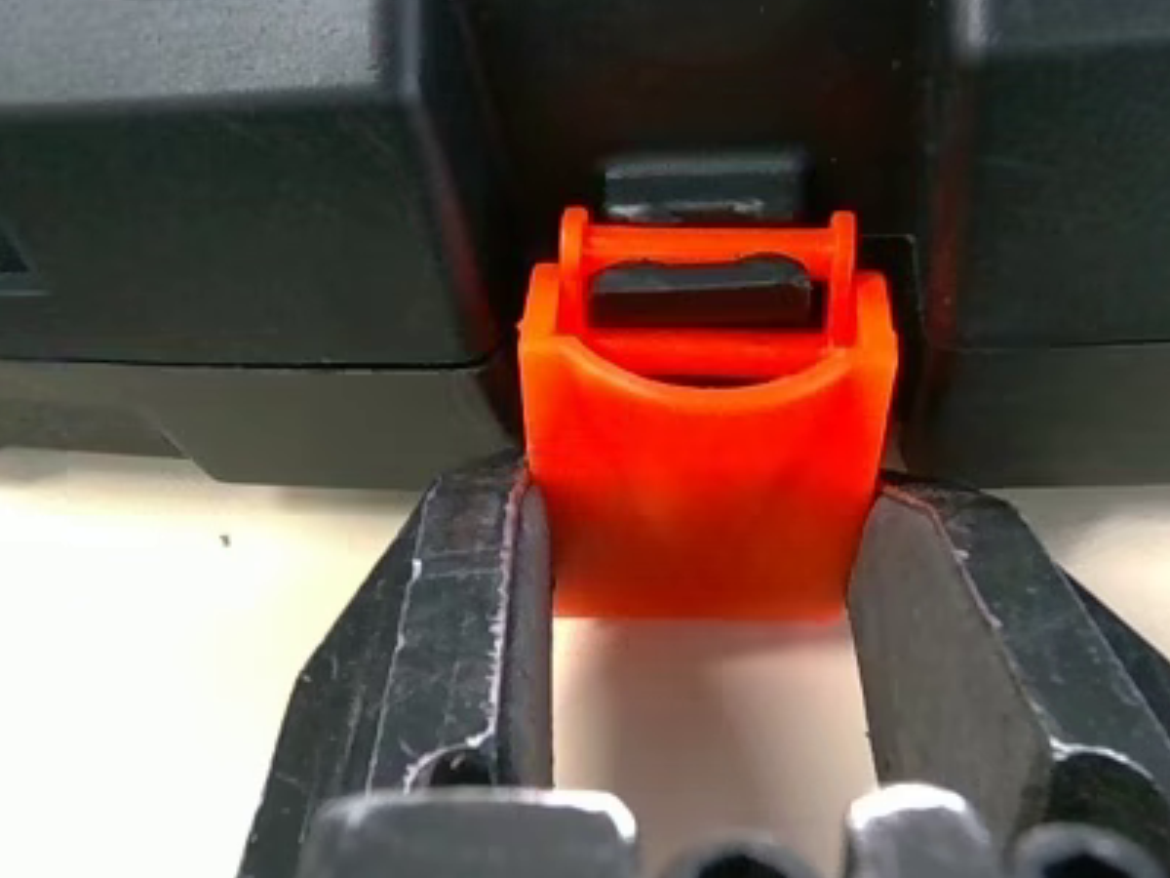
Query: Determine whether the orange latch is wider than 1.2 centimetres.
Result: Yes
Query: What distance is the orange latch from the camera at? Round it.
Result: Around 9 centimetres
